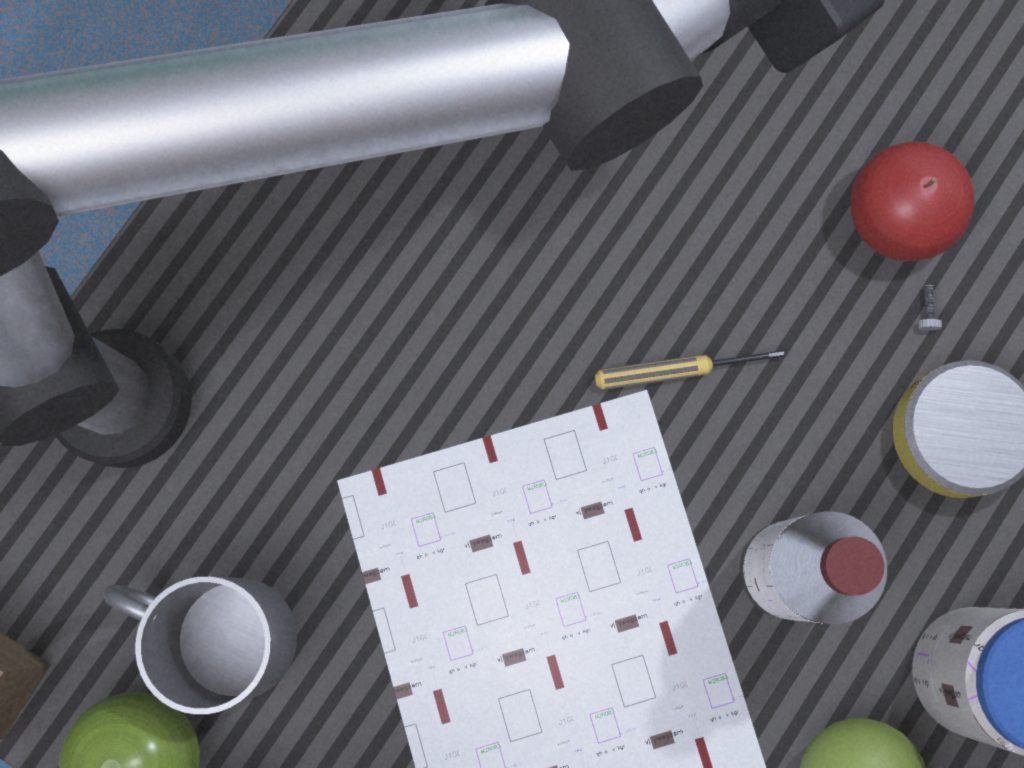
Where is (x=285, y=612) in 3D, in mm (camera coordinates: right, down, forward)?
(-140, 142, 791)

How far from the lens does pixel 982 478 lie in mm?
790

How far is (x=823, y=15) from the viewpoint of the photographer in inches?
23.55

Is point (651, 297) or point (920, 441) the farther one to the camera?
point (651, 297)

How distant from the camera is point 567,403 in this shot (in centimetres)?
83.4

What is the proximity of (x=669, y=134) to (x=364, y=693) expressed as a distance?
41.9 cm

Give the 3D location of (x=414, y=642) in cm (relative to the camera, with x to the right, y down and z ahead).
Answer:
(-6.2, 16.4, 81.0)

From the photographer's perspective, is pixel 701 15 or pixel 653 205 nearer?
pixel 701 15

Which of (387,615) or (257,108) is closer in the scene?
(257,108)

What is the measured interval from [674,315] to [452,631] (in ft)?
0.824

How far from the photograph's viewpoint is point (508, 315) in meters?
0.843

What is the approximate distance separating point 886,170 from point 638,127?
0.319 m

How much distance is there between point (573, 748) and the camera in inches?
31.45

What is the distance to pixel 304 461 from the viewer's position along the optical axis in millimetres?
828

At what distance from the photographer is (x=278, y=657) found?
0.752 m

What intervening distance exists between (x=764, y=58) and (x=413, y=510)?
38.8cm

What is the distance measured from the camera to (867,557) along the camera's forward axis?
65.4 centimetres
